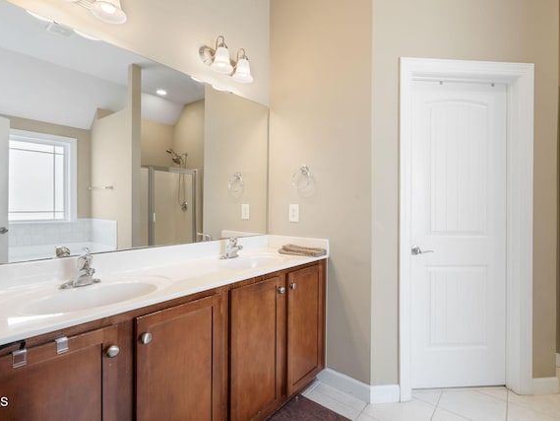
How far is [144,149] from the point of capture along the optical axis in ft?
5.18

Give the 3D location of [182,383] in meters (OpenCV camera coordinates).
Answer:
(-0.37, 0.66, 1.08)

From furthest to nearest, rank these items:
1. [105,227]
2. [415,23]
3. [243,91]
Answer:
[243,91]
[415,23]
[105,227]

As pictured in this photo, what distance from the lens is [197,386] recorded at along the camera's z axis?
113cm

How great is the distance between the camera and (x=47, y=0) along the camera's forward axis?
4.00ft

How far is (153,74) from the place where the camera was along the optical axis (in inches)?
62.1

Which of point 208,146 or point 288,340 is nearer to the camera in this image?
point 288,340

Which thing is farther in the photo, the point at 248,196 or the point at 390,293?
the point at 248,196

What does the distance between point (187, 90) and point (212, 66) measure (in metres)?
0.25

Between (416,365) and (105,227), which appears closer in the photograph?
(105,227)

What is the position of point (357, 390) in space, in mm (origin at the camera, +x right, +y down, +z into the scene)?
(496, 1140, 1743)

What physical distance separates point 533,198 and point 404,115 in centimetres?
98

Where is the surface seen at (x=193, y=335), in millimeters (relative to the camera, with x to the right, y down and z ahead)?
(-341, 496, 1119)

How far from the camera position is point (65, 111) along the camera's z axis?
4.27 feet

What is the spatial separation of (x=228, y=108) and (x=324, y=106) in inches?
26.9

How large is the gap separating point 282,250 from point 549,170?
1793mm

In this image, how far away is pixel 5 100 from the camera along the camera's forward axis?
1150mm

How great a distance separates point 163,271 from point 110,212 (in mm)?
392

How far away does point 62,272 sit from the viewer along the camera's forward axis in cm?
123

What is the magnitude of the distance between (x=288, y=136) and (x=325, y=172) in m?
0.43

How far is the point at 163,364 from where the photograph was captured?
3.35 ft

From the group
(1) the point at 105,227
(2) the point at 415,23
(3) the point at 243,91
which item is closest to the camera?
(1) the point at 105,227

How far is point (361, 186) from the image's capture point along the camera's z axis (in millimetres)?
1748
